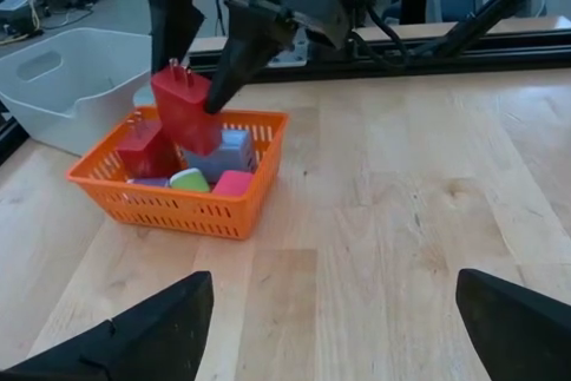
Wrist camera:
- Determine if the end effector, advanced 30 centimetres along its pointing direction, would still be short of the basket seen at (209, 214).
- no
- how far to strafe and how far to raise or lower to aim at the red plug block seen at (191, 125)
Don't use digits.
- left: nine centimetres / up: two centimetres
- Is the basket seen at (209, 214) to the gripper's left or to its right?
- left
